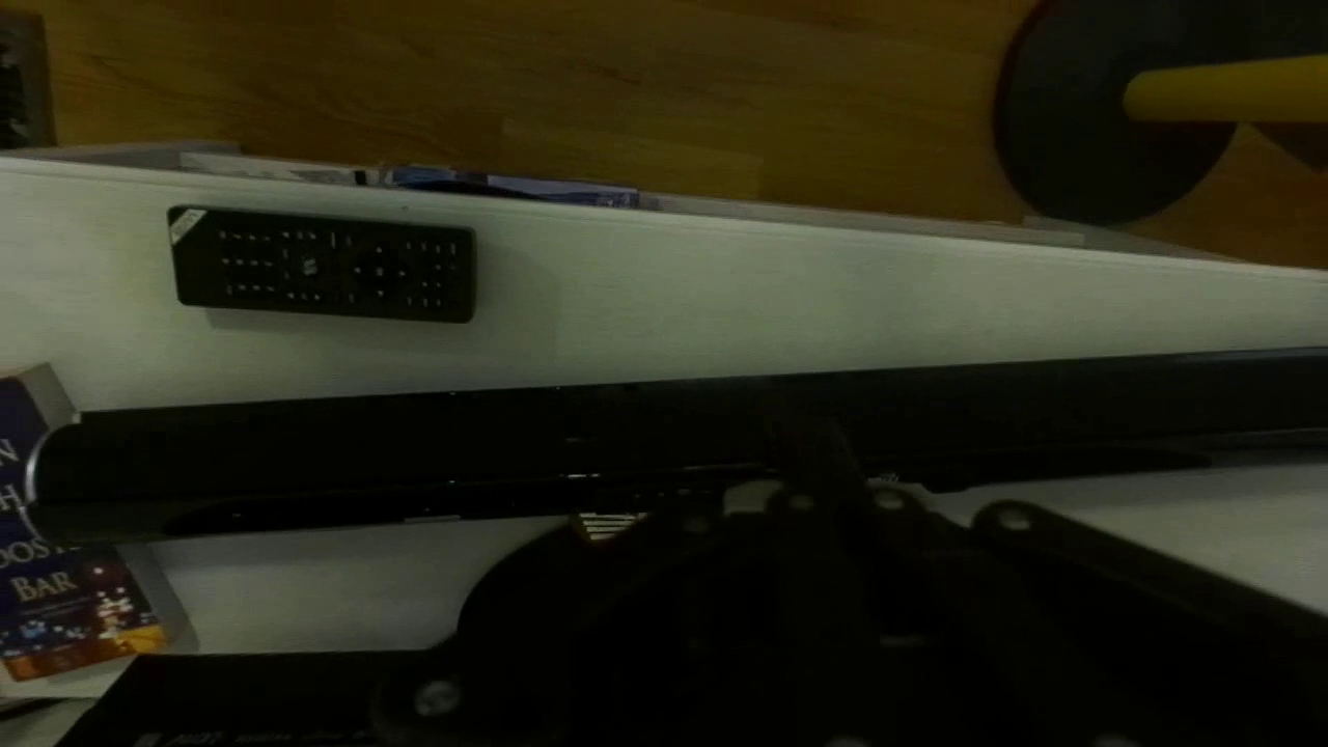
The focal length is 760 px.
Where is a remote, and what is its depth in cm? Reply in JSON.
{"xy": [323, 266], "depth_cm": 43.7}
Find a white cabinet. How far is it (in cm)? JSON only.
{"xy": [830, 289], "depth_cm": 47.3}
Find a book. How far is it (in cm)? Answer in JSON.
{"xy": [63, 611], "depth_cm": 48.3}
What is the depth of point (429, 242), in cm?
43.7
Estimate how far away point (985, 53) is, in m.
1.06
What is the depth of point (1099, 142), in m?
1.08
